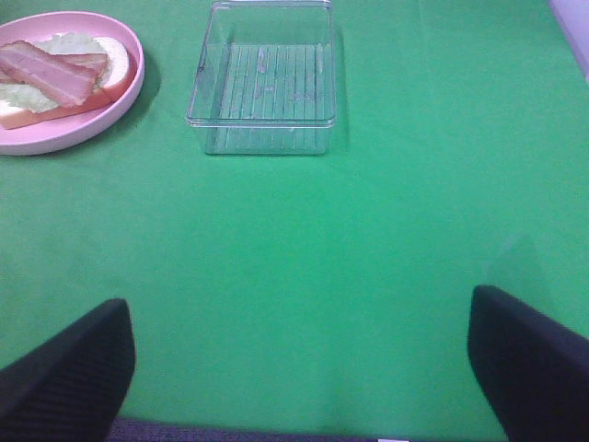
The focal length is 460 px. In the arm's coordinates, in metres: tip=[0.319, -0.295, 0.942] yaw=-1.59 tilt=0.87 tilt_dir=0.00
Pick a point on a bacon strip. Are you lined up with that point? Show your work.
Bacon strip: pixel (66, 83)
Where the gripper would land if lowered vertically: (292, 407)
Offset right in the picture ≈ -0.224 m
Offset up in the picture ≈ 0.300 m
Picture right, in the arm's axes = (cos(yaw), sin(yaw)) = (cos(-1.59), sin(-1.59)) = (-0.019, -1.000)
Picture up, in the arm's axes = (-sin(yaw), cos(yaw)) = (1.000, -0.019)
Move = offset right × picture right + offset up × picture up = -0.224 × (-0.019, -1.000) + 0.300 × (1.000, -0.019) = (0.304, 0.218) m
Goal = tip + move = (0.319, -0.295) + (0.304, 0.218) = (0.623, -0.077) m
Length of the move = √(0.304² + 0.218²) = 0.374 m
Lined up (within 0.02 m)? 0.374 ≥ 0.02, so no
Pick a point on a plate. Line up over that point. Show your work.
Plate: pixel (51, 135)
Where the gripper would land if lowered vertically: (292, 407)
Offset right in the picture ≈ -0.218 m
Offset up in the picture ≈ 0.231 m
Picture right, in the arm's axes = (cos(yaw), sin(yaw)) = (cos(-1.59), sin(-1.59)) = (-0.019, -1.000)
Picture up, in the arm's axes = (-sin(yaw), cos(yaw)) = (1.000, -0.019)
Move = offset right × picture right + offset up × picture up = -0.218 × (-0.019, -1.000) + 0.231 × (1.000, -0.019) = (0.235, 0.214) m
Goal = tip + move = (0.319, -0.295) + (0.235, 0.214) = (0.554, -0.081) m
Length of the move = √(0.235² + 0.214²) = 0.318 m
Already lined up (within 0.02 m)? 0.318 ≥ 0.02, so no
